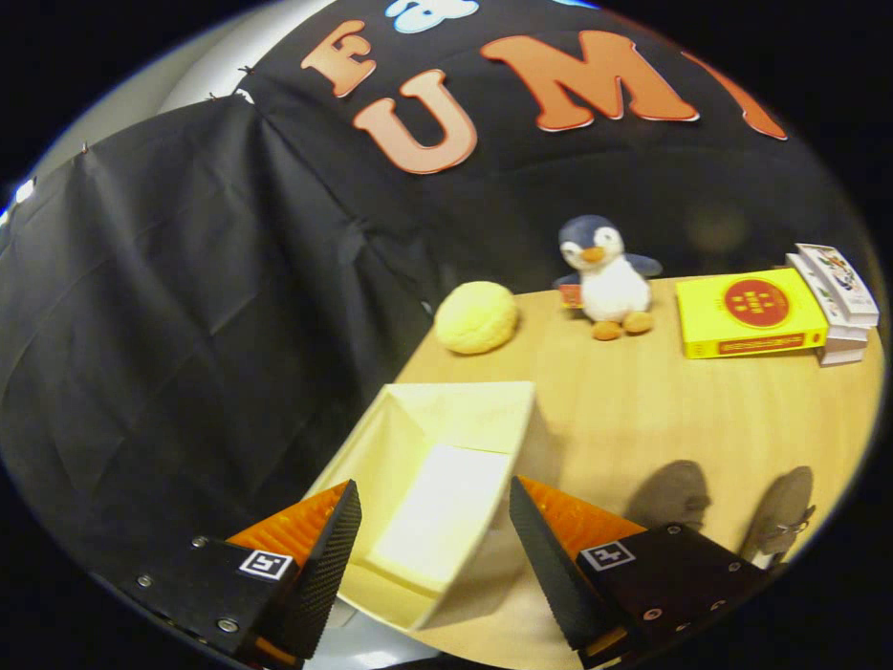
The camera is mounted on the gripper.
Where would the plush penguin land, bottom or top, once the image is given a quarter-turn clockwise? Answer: bottom
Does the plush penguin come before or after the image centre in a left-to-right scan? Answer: after
